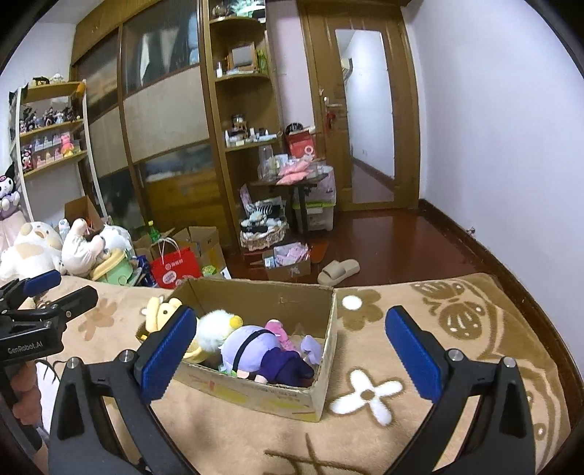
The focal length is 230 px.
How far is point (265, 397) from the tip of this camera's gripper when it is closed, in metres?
0.14

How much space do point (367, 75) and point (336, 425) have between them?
2.08 m

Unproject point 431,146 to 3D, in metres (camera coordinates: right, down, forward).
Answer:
(1.190, -0.812, 1.513)

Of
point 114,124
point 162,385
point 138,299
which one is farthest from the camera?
point 114,124

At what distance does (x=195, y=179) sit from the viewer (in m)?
1.35

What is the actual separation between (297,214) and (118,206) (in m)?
1.52

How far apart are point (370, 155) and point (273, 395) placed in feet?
6.33

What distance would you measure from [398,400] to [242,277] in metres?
1.12

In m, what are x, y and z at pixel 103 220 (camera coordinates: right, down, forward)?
(-1.170, -0.136, 1.044)

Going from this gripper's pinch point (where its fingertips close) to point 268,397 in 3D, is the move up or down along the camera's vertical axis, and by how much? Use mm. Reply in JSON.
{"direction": "down", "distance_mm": 119}

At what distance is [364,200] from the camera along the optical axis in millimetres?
1939

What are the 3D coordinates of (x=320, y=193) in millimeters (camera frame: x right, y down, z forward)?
(196, -324, 1467)

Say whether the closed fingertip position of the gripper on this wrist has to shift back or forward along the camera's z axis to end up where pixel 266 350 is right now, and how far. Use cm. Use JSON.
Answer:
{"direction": "forward", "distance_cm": 8.2}

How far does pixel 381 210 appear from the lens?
1.94m

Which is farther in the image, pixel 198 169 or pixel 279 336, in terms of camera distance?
pixel 198 169

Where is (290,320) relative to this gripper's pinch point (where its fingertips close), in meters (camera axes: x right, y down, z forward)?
(-0.002, 0.080, 0.195)

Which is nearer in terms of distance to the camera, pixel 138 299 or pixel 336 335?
pixel 336 335

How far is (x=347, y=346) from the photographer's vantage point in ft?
1.01

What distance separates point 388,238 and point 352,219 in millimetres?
402

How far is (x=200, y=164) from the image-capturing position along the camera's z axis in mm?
1304

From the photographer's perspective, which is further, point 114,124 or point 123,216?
point 123,216

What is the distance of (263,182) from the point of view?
1.18 meters

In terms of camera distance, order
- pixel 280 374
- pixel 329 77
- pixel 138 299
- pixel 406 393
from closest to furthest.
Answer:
1. pixel 280 374
2. pixel 406 393
3. pixel 138 299
4. pixel 329 77

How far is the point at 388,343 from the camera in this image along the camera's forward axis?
0.967 ft

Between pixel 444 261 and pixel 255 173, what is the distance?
1372mm

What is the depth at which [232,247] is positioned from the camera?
4.884 ft

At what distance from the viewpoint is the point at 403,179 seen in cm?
177.0
